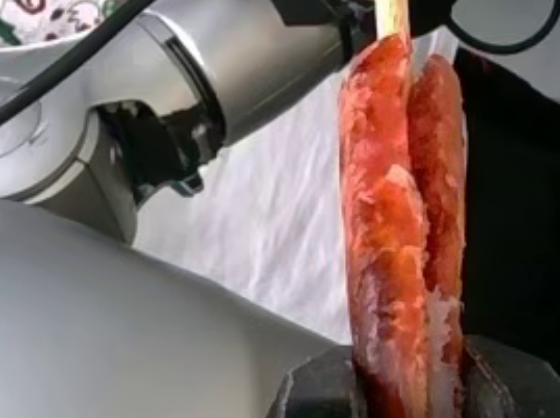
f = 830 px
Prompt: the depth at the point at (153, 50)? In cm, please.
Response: 29.5

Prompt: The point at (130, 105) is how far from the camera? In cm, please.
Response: 29.1

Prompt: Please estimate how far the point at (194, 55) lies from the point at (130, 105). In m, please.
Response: 0.029

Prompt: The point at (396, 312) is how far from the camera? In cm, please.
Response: 8.4

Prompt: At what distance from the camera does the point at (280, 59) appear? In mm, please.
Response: 312

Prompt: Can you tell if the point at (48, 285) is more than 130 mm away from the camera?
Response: Yep.

